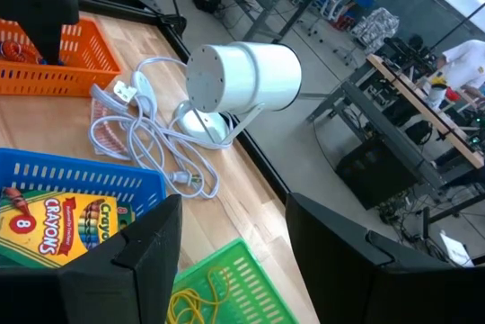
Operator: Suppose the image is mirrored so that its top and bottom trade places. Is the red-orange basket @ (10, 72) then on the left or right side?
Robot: Left
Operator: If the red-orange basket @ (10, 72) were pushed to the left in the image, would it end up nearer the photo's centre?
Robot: No
